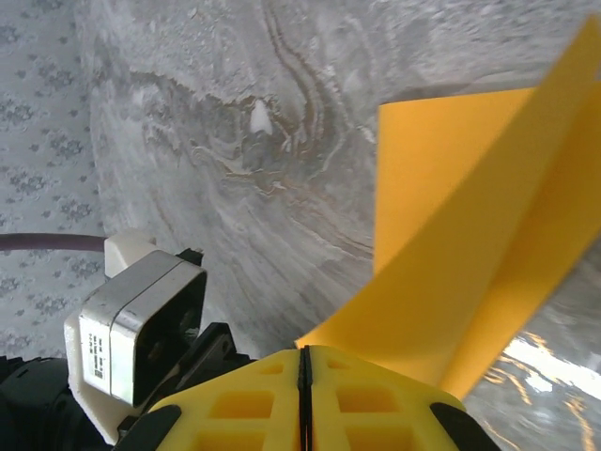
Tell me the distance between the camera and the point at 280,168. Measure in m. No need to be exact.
0.19
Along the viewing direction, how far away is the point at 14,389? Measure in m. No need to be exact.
0.20
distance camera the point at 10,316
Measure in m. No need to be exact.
0.65
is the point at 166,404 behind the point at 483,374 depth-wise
no
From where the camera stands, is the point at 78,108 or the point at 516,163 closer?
point at 516,163
